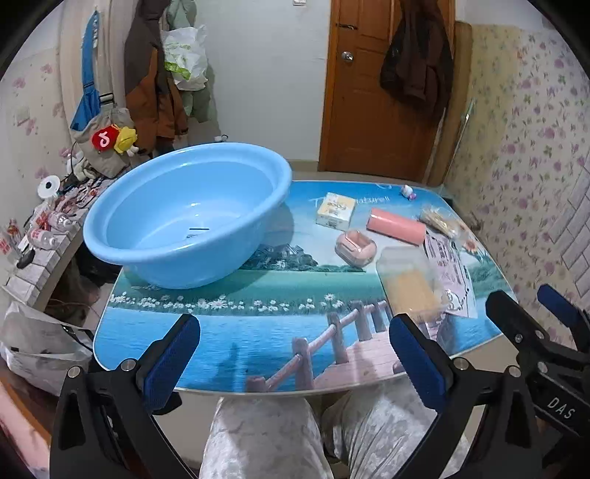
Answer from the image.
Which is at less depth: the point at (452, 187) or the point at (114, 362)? the point at (114, 362)
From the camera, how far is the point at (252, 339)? 19.9 centimetres
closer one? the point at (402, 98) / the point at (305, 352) the point at (305, 352)
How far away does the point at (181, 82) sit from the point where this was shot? 75.0 centimetres
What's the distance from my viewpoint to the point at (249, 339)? 19.9 centimetres
